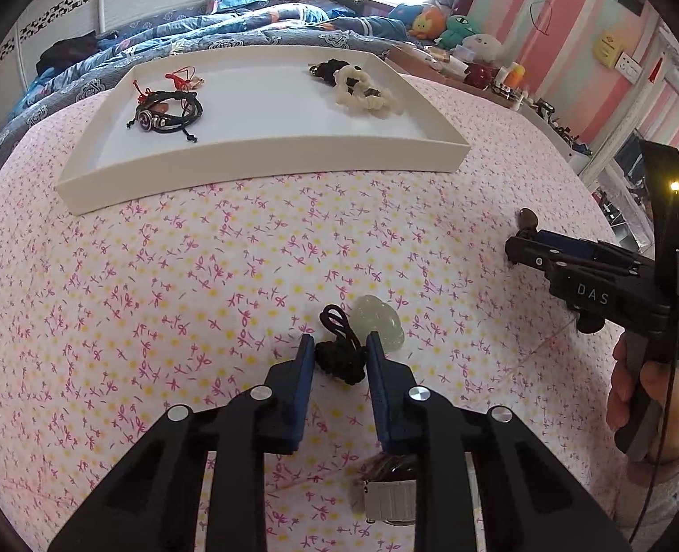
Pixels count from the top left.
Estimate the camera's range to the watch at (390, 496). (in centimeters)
About 8.7 cm
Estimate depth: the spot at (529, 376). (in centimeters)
About 14.8 cm
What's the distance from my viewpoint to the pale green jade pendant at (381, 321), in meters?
About 0.142 m
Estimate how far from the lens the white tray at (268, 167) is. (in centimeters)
About 17.0 cm
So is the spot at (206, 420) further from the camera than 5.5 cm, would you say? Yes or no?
Yes
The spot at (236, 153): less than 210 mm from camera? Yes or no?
Yes
